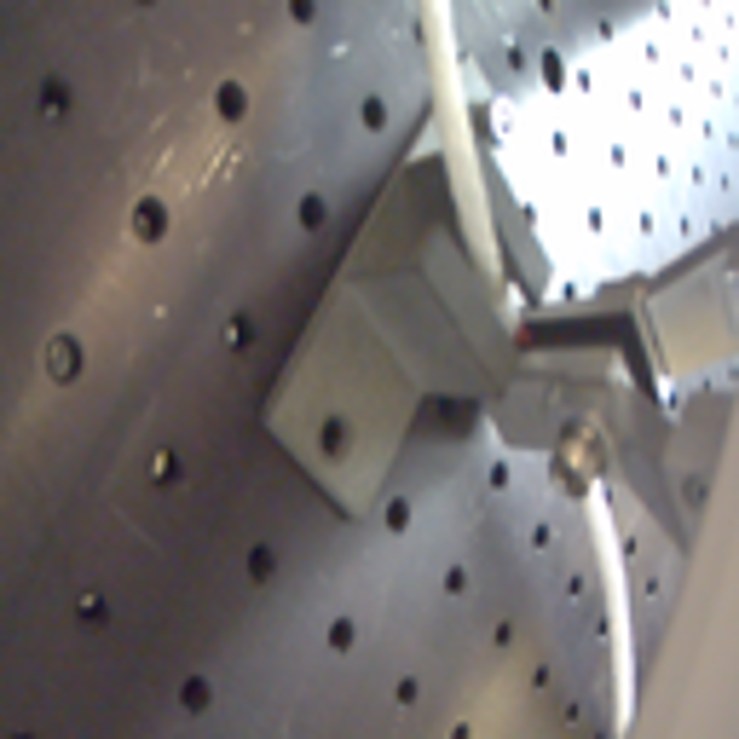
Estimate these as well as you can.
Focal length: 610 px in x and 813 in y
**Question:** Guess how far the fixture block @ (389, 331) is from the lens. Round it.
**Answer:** 12 centimetres

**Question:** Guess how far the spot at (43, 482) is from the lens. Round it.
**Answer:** 9 centimetres

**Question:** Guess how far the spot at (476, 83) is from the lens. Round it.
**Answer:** 14 centimetres

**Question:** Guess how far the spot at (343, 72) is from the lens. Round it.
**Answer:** 12 centimetres

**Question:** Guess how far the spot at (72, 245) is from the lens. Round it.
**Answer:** 9 centimetres

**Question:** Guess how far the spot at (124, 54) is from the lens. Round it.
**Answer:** 10 centimetres

